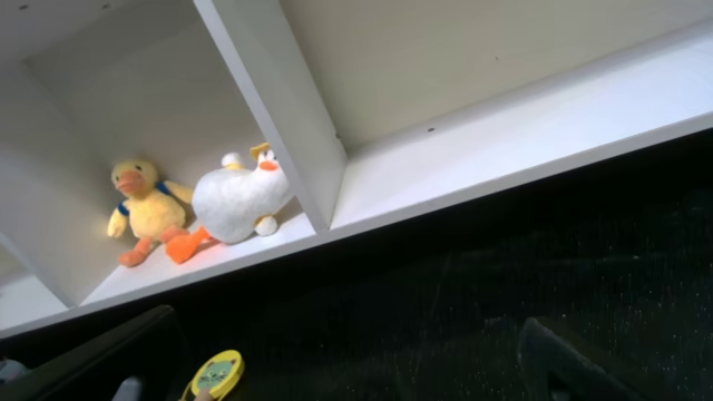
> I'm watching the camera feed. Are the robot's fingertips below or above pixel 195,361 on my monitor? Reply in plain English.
The robot's fingertips appear above pixel 195,361 in the image.
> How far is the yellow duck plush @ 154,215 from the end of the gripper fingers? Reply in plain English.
About 437 millimetres straight-line.
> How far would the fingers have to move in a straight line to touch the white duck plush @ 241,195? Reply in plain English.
My estimate: 279 millimetres.
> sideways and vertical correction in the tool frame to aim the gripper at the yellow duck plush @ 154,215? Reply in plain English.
It's 258 millimetres to the left and 155 millimetres down in the gripper's frame.
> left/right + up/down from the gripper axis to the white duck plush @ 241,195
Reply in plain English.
Aligning the claw with the white duck plush @ 241,195 in the gripper's own frame takes 114 millimetres to the left and 86 millimetres down.
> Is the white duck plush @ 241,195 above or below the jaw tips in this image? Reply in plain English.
The white duck plush @ 241,195 appears above the jaw tips in the image.
